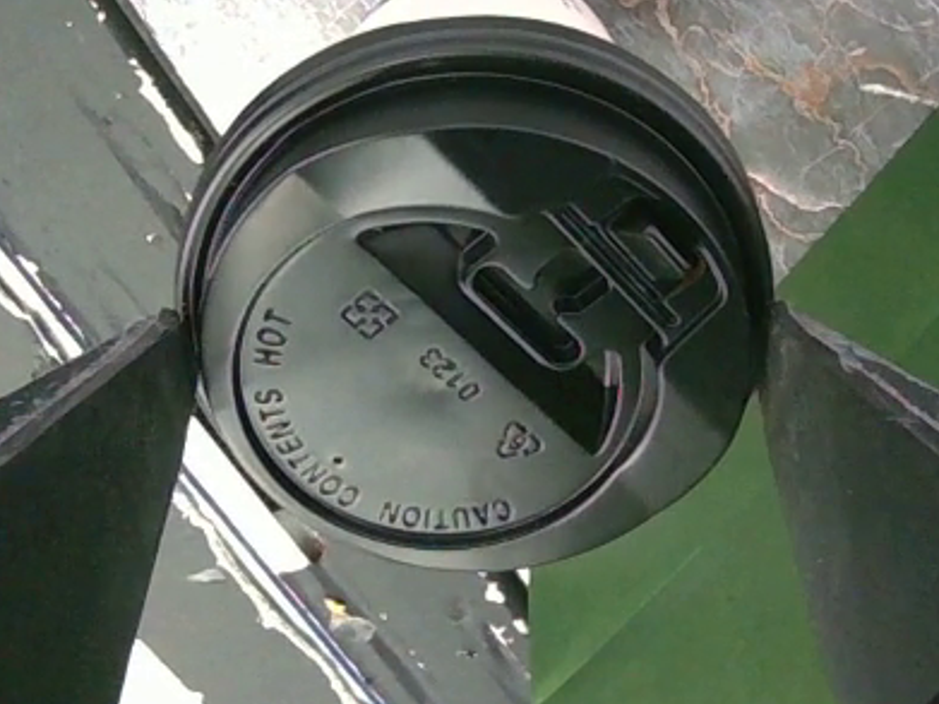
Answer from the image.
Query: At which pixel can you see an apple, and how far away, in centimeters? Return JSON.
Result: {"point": null, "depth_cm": null}
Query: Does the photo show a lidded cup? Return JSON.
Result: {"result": true}
